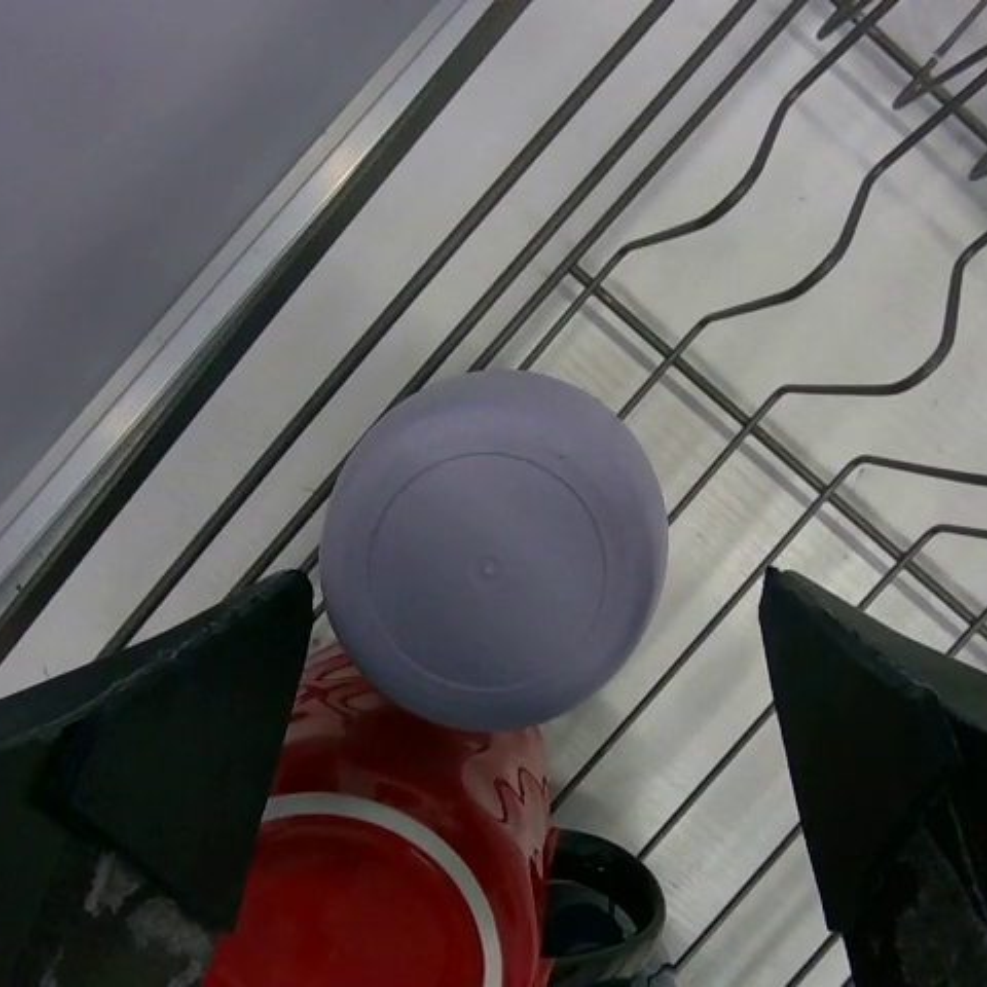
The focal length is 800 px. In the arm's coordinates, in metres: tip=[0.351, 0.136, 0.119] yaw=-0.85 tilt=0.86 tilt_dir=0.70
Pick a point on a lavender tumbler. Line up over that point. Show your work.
Lavender tumbler: at (498, 529)
Going straight down, the gripper lands at: (527, 632)
Offset right in the picture ≈ -0.004 m
Offset up in the picture ≈ 0.020 m
Picture right, in the arm's axes = (cos(yaw), sin(yaw)) = (cos(-0.85), sin(-0.85)) = (0.660, -0.751)
Picture up, in the arm's axes = (-sin(yaw), cos(yaw)) = (0.751, 0.660)
Move = offset right × picture right + offset up × picture up = -0.004 × (0.660, -0.751) + 0.020 × (0.751, 0.660) = (0.012, 0.016) m
New position = tip + move = (0.351, 0.136) + (0.012, 0.016) = (0.363, 0.152) m
Distance to move = √(0.012² + 0.016²) = 0.02000 m
Already lined up (within 0.02 m)? 0.02000 ≥ 0.02, so no
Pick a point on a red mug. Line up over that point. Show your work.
Red mug: at (410, 852)
Going straight down, the gripper lands at: (527, 632)
Offset right in the picture ≈ -0.021 m
Offset up in the picture ≈ -0.037 m
Picture right, in the arm's axes = (cos(yaw), sin(yaw)) = (cos(-0.85), sin(-0.85)) = (0.660, -0.751)
Picture up, in the arm's axes = (-sin(yaw), cos(yaw)) = (0.751, 0.660)
Move = offset right × picture right + offset up × picture up = -0.021 × (0.660, -0.751) + (-0.037) × (0.751, 0.660) = (-0.042, -0.009) m
New position = tip + move = (0.351, 0.136) + (-0.042, -0.009) = (0.309, 0.127) m
Distance to move = √((-0.042)² + (-0.009)²) = 0.043 m
Already lined up (within 0.02 m)? 0.043 ≥ 0.02, so no
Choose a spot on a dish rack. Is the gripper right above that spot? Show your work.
Dish rack: at (739, 216)
Going straight down, the gripper lands at: (527, 632)
Offset right in the picture ≈ 0.064 m
Offset up in the picture ≈ 0.117 m
Picture right, in the arm's axes = (cos(yaw), sin(yaw)) = (cos(-0.85), sin(-0.85)) = (0.660, -0.751)
Picture up, in the arm's axes = (-sin(yaw), cos(yaw)) = (0.751, 0.660)
Move = offset right × picture right + offset up × picture up = 0.064 × (0.660, -0.751) + 0.117 × (0.751, 0.660) = (0.130, 0.029) m
New position = tip + move = (0.351, 0.136) + (0.130, 0.029) = (0.481, 0.165) m
Distance to move = √(0.130² + 0.029²) = 0.133 m
Lined up (within 0.02 m)? 0.133 ≥ 0.02, so no
